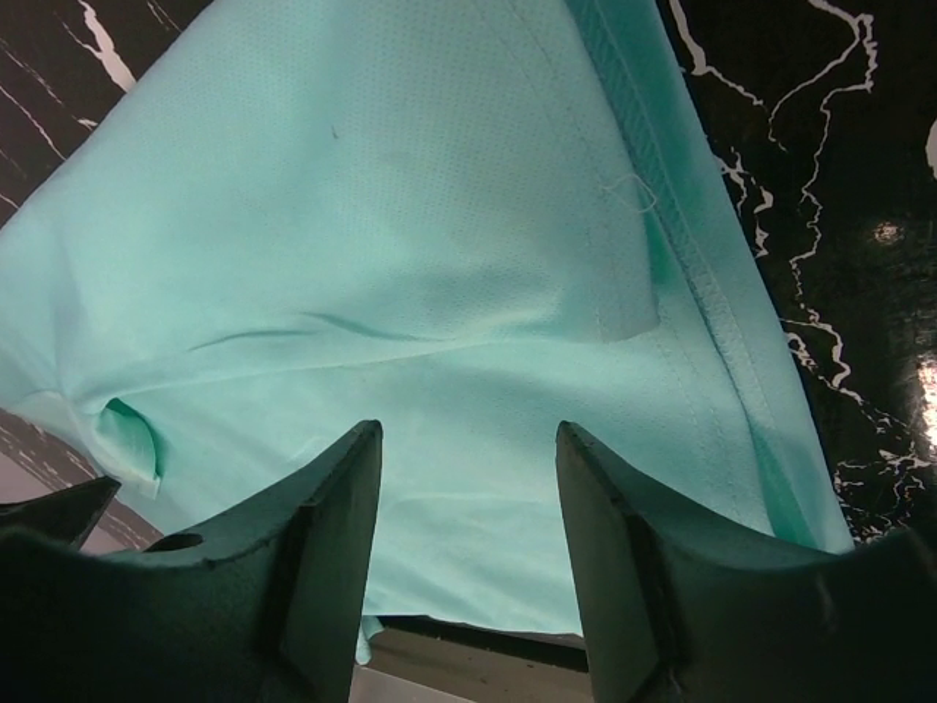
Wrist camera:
How far ahead along the tool axis is the teal cloth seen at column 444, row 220 from the TCP, in cm? Return JSON. Answer: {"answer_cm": 5.3}
sideways move needed to align with the teal cloth, in cm? Return JSON. Use signs: + is right. Answer: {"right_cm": -0.7}
